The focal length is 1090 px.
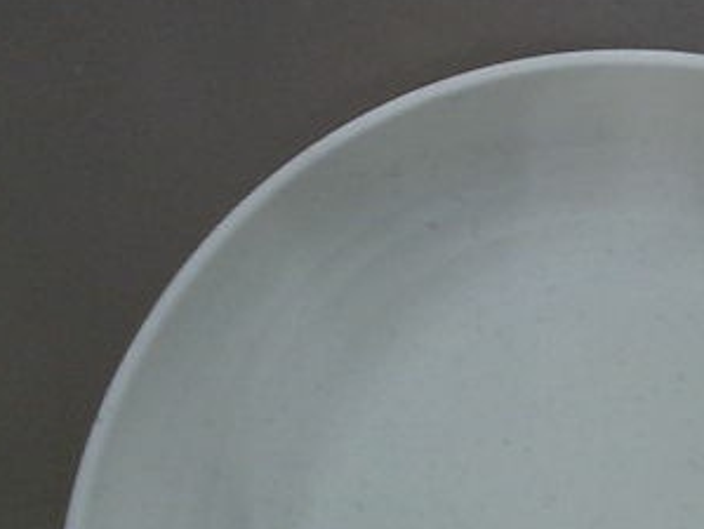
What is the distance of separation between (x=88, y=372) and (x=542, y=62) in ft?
0.371

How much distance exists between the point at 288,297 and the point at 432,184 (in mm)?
35

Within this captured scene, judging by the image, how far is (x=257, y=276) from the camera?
0.682 feet

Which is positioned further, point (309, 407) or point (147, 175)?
point (147, 175)

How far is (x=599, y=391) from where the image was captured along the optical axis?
20.7 centimetres

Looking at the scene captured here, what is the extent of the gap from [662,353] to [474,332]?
0.037 metres

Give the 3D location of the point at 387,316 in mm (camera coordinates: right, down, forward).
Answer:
(7, 10, 214)

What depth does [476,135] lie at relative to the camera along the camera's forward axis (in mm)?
203

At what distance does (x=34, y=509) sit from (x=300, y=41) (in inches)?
4.34

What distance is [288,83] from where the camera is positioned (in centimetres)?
23.2

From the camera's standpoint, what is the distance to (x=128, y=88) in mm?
240

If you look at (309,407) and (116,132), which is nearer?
(309,407)

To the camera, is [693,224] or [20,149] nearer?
[693,224]

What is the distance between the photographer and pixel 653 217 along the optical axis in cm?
20.5

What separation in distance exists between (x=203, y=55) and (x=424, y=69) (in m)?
0.048

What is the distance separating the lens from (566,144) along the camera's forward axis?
0.668 feet

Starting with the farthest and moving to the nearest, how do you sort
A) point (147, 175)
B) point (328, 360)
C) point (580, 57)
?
point (147, 175), point (328, 360), point (580, 57)

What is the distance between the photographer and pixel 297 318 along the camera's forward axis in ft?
0.698

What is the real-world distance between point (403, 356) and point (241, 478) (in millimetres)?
38

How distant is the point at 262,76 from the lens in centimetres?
23.4

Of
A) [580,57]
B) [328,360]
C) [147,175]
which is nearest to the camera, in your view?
[580,57]

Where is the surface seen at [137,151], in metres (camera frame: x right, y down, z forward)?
(-0.045, -0.024, 0.238)

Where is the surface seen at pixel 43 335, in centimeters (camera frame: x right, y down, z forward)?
(-6.3, 1.4, 23.8)
